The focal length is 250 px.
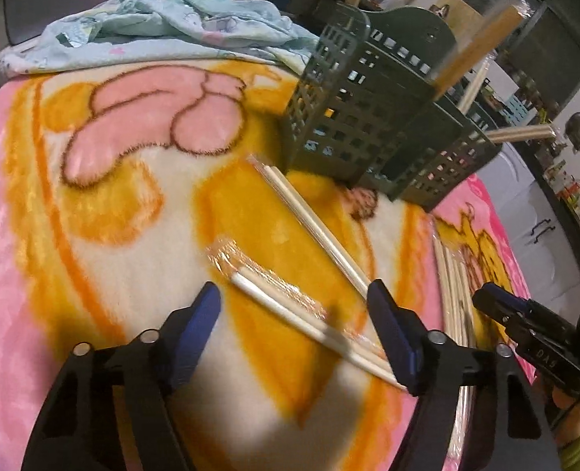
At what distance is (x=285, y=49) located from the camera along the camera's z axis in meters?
0.285

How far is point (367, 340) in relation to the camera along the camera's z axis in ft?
0.445

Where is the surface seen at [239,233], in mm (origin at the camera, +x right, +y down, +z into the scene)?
(-28, -1, 137)

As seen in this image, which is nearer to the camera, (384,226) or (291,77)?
(384,226)

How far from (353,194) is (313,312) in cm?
10.8

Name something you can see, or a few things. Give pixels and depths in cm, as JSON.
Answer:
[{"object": "green slotted caddy", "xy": [356, 127], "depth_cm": 15.3}]

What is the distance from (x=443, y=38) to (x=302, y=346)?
0.261 metres

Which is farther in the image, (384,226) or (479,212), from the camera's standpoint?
(479,212)

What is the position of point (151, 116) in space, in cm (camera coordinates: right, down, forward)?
(-10.1, -8.6, 15.1)

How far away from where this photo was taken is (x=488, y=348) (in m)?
0.183

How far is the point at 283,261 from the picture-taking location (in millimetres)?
140

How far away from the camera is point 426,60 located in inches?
6.36

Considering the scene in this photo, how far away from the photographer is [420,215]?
0.231 m

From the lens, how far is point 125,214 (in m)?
0.113

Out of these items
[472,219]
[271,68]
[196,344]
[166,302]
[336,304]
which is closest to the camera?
[196,344]

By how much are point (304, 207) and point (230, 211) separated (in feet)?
0.153

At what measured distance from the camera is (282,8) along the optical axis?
718 millimetres

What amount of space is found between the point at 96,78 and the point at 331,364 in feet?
0.944
